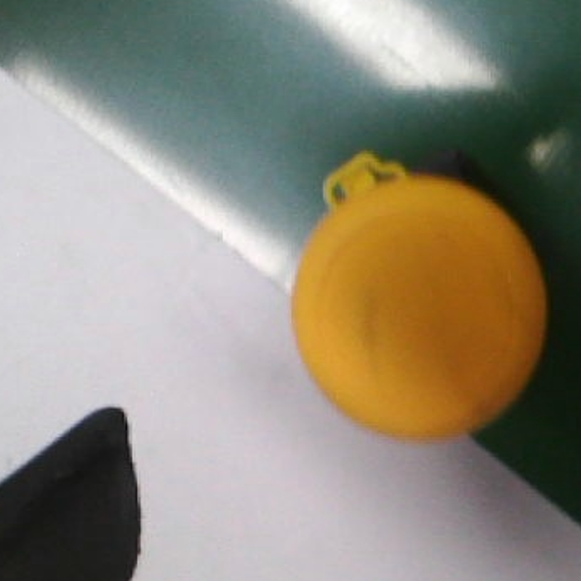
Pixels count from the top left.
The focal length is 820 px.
To pick up the yellow button, how wide is it across, in centimetres? Answer in JSON. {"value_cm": 3.6}
